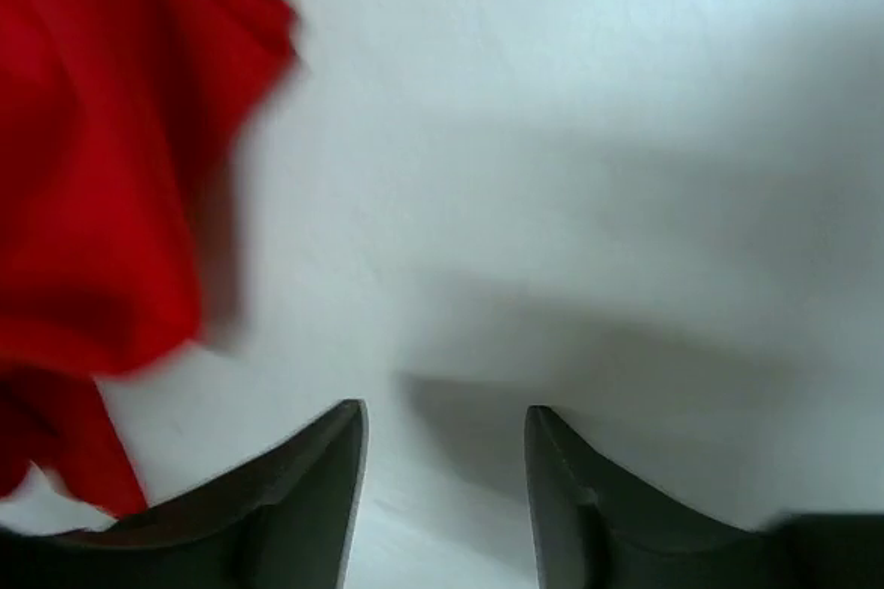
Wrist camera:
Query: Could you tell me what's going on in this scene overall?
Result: A gripper with two dark fingers is held open over a pale, mostly bare surface. Some red fabric lies bunched up along the left side, and soft shadows fall across the rest. The picture is rather blurry.
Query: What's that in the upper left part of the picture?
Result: It looks like a piece of crumpled or folded fabric.
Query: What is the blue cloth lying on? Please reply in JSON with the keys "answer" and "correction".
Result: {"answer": "a pale, whitish surface", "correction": "the cloth is red, not blue"}
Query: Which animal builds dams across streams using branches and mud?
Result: Beavers build dams out of branches and mud.
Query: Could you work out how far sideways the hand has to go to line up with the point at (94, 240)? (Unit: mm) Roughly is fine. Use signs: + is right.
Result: -111
